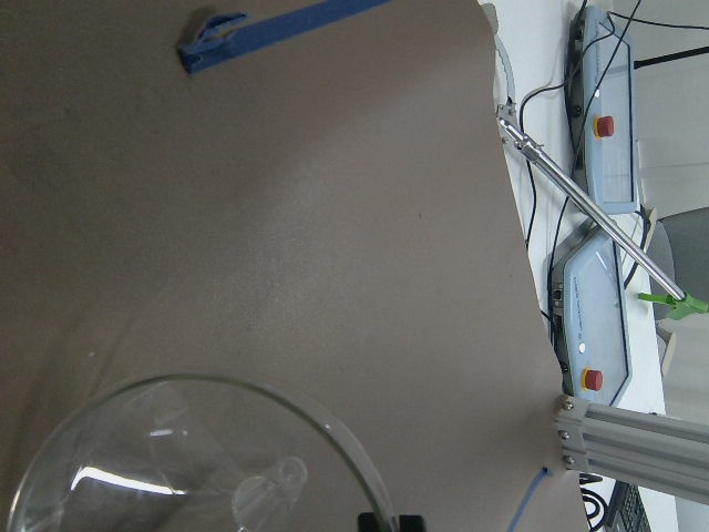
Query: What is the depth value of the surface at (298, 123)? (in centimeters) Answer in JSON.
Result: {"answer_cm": 23.4}
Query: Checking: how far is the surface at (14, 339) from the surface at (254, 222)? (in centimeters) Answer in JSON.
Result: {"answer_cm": 9.6}
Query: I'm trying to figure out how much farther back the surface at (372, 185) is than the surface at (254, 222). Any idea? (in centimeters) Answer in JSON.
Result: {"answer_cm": 5.4}
